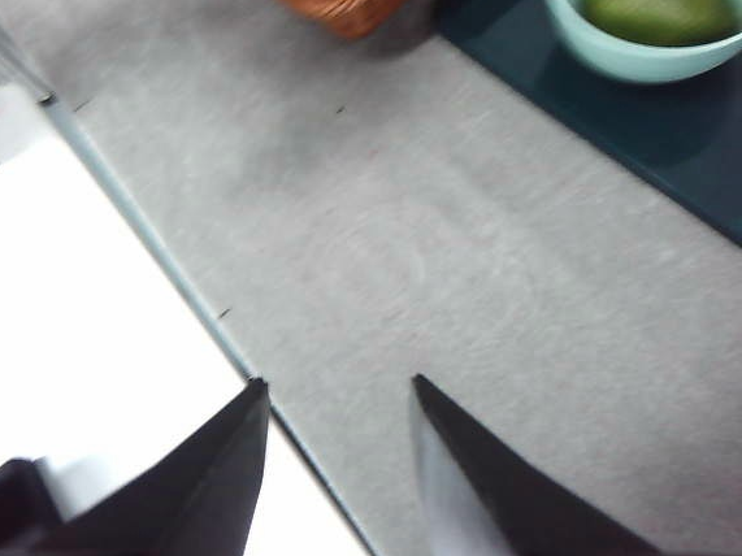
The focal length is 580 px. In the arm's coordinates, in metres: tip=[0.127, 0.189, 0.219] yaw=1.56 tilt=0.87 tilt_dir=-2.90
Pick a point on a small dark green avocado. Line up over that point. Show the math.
Small dark green avocado: at (658, 0)
Where the gripper would land: (447, 483)
Offset right in the picture ~ 0.134 m
Offset up in the picture ~ 0.228 m
Picture right, in the arm's axes = (cos(yaw), sin(yaw)) = (cos(1.56), sin(1.56)) = (0.011, 1.000)
Picture up, in the arm's axes = (-sin(yaw), cos(yaw)) = (-1.000, 0.011)
Move = offset right * picture right + offset up * picture up = 0.134 * (0.011, 1.000) + 0.228 * (-1.000, 0.011) = (-0.227, 0.137) m
Target = tip + move = (0.127, 0.189) + (-0.227, 0.137) = (-0.100, 0.326) m
Distance to move = sqrt((-0.227)**2 + 0.137**2) = 0.265 m
Lined up before moving (within 0.02 m)? 0.265 >= 0.02, so no
